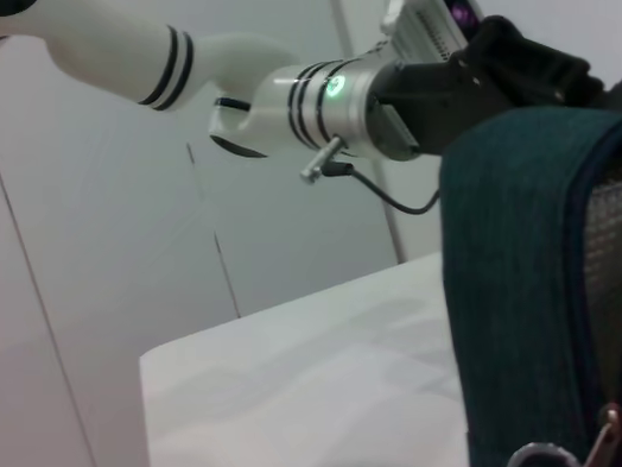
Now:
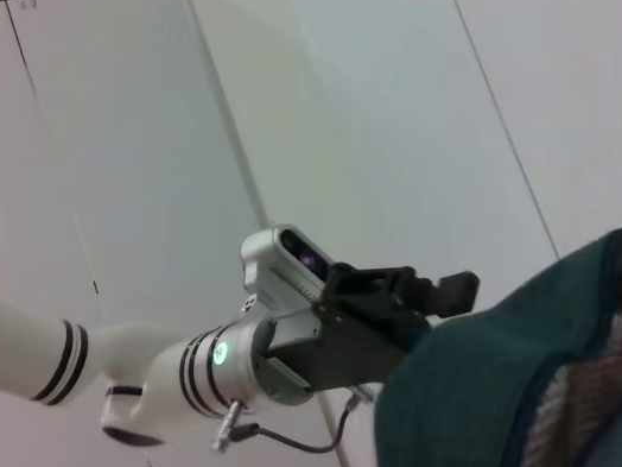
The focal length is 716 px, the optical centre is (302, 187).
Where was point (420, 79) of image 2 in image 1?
out of view
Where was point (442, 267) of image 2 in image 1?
hidden
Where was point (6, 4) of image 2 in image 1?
out of view
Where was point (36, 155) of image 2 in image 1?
out of view
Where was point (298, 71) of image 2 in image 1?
out of view
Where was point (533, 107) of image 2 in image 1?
out of view
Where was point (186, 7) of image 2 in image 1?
out of view
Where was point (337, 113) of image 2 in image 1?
out of view
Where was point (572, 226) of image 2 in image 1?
out of view
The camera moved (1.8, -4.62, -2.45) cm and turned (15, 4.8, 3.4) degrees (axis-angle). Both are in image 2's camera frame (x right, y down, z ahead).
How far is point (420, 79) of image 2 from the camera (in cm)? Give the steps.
Same point in image 1: out of view, so can't triangulate
Depth by eye ≈ 89.1 cm
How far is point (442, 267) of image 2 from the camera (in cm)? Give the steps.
Same point in image 1: hidden, so can't triangulate
Depth by eye ≈ 97.7 cm
